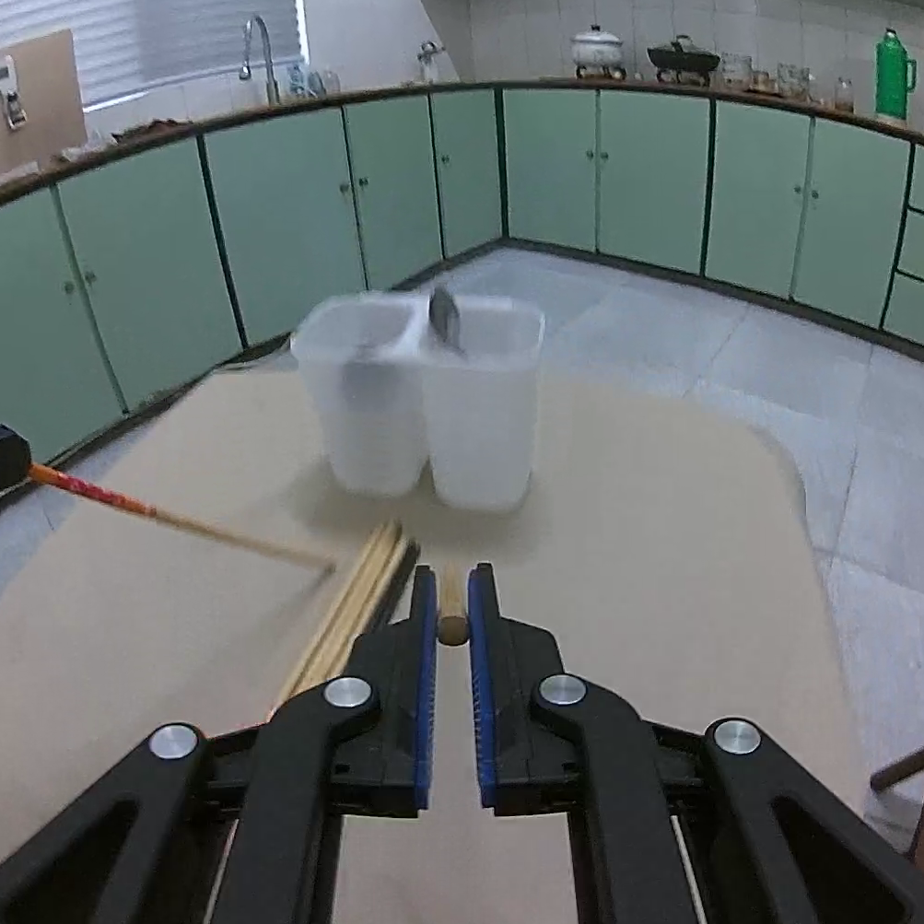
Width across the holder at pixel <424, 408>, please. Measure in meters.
0.143 m or so.
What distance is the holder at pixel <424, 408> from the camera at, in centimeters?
Somewhere near 33.5 cm.
